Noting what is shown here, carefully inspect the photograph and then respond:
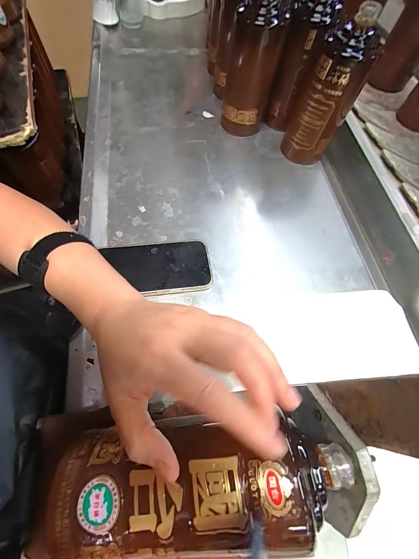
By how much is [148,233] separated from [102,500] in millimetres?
302

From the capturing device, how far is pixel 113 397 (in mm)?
162

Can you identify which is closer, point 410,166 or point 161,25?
point 410,166

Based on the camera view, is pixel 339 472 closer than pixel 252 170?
Yes

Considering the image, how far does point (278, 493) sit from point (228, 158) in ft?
1.540

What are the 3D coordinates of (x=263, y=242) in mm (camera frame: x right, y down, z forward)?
(84, -58, 395)

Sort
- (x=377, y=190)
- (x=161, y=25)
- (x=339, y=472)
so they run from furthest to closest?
(x=161, y=25)
(x=377, y=190)
(x=339, y=472)

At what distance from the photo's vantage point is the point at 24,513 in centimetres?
19.9

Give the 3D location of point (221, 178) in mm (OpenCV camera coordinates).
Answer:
(18, -173, 428)

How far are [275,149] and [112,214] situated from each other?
0.325 meters

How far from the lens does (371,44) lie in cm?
33.6

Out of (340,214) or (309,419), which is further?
(340,214)

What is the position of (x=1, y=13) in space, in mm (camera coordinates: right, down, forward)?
(-322, -411, 372)

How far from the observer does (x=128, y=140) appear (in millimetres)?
453

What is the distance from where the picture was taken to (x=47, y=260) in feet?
0.763

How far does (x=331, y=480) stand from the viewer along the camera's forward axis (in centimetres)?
16.2

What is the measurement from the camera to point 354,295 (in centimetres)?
36.6

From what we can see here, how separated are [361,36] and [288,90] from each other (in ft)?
0.421

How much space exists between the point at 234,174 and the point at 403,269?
30.4 centimetres

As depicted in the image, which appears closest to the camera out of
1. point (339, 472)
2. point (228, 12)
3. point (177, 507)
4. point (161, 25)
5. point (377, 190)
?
point (177, 507)

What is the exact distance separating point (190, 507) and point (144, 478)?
32 mm

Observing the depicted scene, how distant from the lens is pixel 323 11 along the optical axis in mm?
373

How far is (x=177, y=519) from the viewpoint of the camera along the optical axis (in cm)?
13.8
